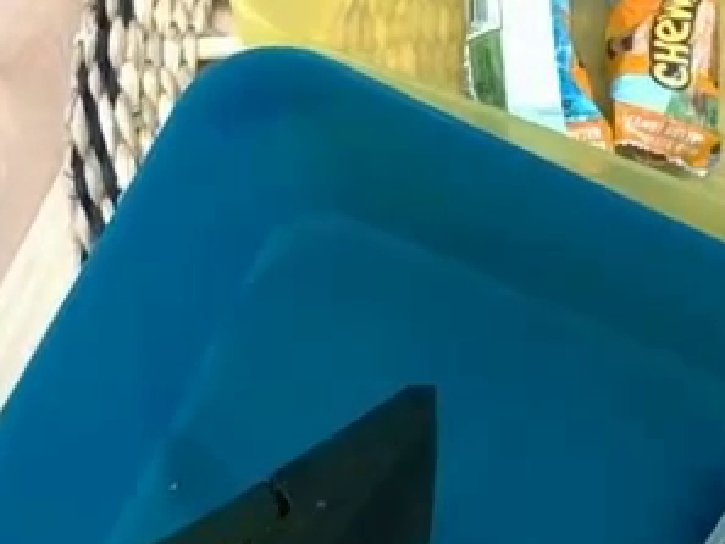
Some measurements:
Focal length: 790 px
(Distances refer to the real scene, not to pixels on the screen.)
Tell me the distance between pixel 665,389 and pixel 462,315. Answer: roughly 2.3 inches
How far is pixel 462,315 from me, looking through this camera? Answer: roughly 8.2 inches
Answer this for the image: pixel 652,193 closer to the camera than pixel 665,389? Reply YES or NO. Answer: YES
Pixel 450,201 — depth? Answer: roughly 7.2 inches
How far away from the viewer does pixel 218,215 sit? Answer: roughly 7.3 inches
